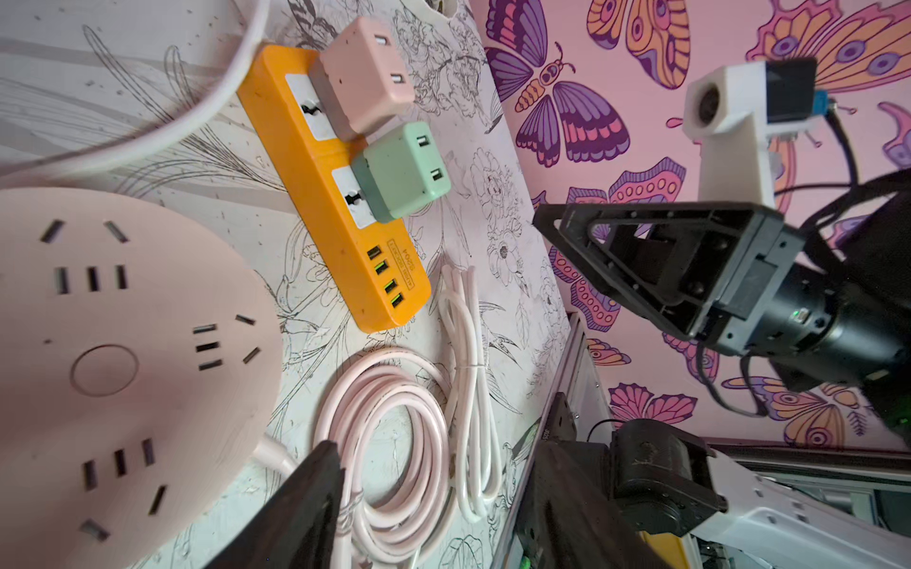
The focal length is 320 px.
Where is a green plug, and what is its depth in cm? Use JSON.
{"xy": [400, 169], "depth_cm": 17.4}
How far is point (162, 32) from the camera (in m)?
0.150
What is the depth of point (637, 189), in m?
0.491
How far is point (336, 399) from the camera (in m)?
0.180
